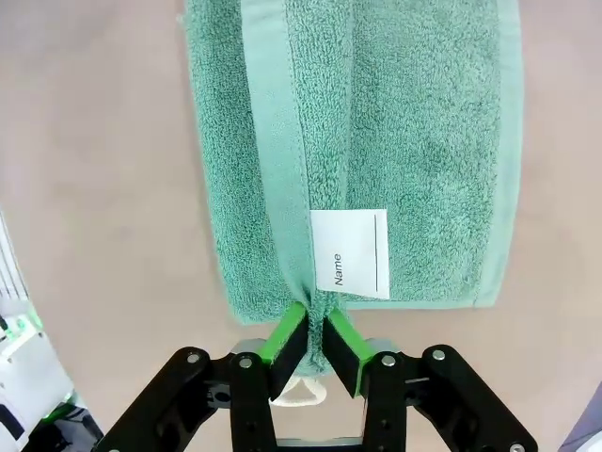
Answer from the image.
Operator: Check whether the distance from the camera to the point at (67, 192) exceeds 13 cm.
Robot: Yes.
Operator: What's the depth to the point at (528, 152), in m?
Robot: 0.180 m.
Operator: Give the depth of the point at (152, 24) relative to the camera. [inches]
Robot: 6.6 in.
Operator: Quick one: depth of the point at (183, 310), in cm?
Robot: 23.4 cm.
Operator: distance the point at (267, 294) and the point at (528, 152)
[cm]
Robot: 19.3 cm.
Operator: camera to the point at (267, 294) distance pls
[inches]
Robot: 8.6 in.
